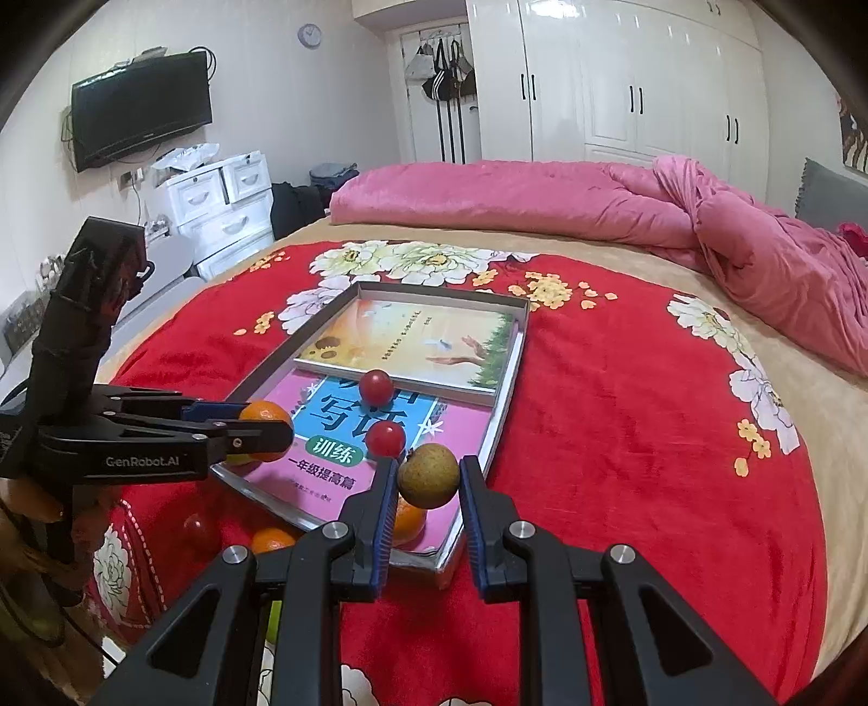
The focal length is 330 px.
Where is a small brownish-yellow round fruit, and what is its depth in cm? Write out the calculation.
Location: (429, 471)
Edges: (428, 443), (428, 509)
Size in pixels = 509 - 443 = 66 px
Actual size ≈ 2.3 cm
Depth = focal length × actual size / size in pixels = 330 × 2.3 / 66 = 11.5 cm
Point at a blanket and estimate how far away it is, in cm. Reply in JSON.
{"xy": [679, 214], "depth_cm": 50.0}
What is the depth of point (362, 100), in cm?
210.7
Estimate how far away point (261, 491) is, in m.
0.216
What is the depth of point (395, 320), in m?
0.375
